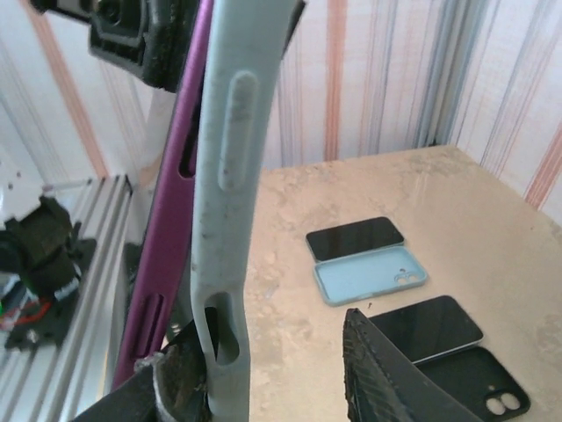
How long is the black phone at its longest point in inches? Answer: 5.8 inches
Please tell me the depth of the black phone as seen from the camera. [inches] Answer: 21.6 inches
distance from the black case at column 478, row 386 to the empty light blue case at column 370, row 274 in inches? Answer: 7.1 inches
Who is nearer to the camera, the empty light blue case at column 370, row 274 or the black case at column 478, row 386? Answer: The black case
